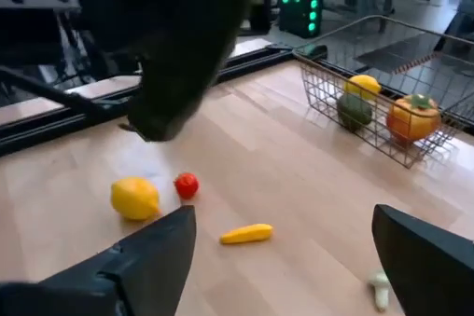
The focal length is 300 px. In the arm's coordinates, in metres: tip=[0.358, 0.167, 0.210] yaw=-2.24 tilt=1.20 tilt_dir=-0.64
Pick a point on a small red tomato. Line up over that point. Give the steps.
Small red tomato: pixel (186, 185)
Going straight down, the gripper lands: below the image
Error right in the image ~ -0.132 m
Error up in the image ~ 0.231 m
Image right, in the arm's axes = (cos(yaw), sin(yaw)) = (cos(-2.24), sin(-2.24)) = (-0.620, -0.784)
Image up, in the arm's axes = (-sin(yaw), cos(yaw)) = (0.784, -0.620)
Move = error right * image right + error up * image up = -0.132 * (-0.620, -0.784) + 0.231 * (0.784, -0.620) = (0.263, -0.040) m
Goal = tip + move = (0.358, 0.167) + (0.263, -0.040) = (0.621, 0.127) m
Length of the move = sqrt(0.263**2 + (-0.040)**2) = 0.266 m
Lined up already (within 0.02 m)? 0.266 >= 0.02, so no
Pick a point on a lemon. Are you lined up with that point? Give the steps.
Lemon: pixel (135, 199)
Going straight down, the gripper lands: below the image
Error right in the image ~ -0.185 m
Error up in the image ~ 0.192 m
Image right, in the arm's axes = (cos(yaw), sin(yaw)) = (cos(-2.24), sin(-2.24)) = (-0.620, -0.784)
Image up, in the arm's axes = (-sin(yaw), cos(yaw)) = (0.784, -0.620)
Move = error right * image right + error up * image up = -0.185 * (-0.620, -0.784) + 0.192 * (0.784, -0.620) = (0.265, 0.026) m
Goal = tip + move = (0.358, 0.167) + (0.265, 0.026) = (0.623, 0.193) m
Length of the move = sqrt(0.265**2 + 0.026**2) = 0.266 m
Lined up (within 0.02 m)? 0.266 >= 0.02, so no
